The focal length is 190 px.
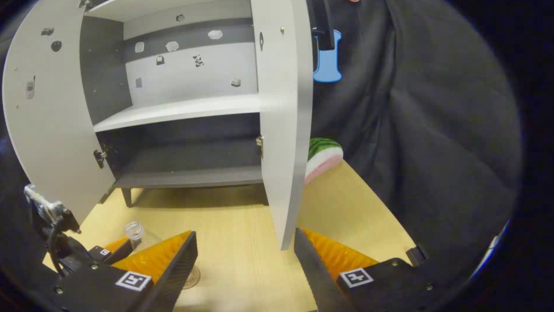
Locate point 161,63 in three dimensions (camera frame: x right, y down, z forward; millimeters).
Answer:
(-407, -397, 512)

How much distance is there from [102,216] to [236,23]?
98.6cm

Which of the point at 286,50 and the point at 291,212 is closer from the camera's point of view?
the point at 286,50

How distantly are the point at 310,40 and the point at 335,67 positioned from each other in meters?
0.701

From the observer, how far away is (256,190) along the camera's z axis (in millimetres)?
640

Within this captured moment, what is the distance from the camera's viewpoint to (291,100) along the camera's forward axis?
0.606 ft

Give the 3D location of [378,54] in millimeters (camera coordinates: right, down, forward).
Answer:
(514, -531, 672)

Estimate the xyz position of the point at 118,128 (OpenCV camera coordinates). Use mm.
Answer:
(-541, -111, 472)

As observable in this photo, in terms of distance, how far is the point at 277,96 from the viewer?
0.243 m

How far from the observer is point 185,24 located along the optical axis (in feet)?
1.514

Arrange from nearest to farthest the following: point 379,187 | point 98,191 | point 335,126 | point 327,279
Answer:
point 327,279 < point 98,191 < point 335,126 < point 379,187

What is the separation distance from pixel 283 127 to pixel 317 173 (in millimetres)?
452

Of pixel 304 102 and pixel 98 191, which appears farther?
pixel 98 191

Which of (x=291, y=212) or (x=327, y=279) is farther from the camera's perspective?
(x=291, y=212)

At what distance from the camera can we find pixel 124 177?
49.0 centimetres

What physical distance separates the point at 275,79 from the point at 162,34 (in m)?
0.606

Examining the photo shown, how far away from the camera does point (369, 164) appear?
1.051m

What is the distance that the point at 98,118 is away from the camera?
13.91 inches

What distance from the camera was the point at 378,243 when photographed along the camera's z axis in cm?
42.9

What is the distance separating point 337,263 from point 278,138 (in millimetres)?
203

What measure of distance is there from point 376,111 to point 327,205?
63.0 centimetres

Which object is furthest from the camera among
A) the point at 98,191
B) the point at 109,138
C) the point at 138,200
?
the point at 138,200

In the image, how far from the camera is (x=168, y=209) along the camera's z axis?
0.534m
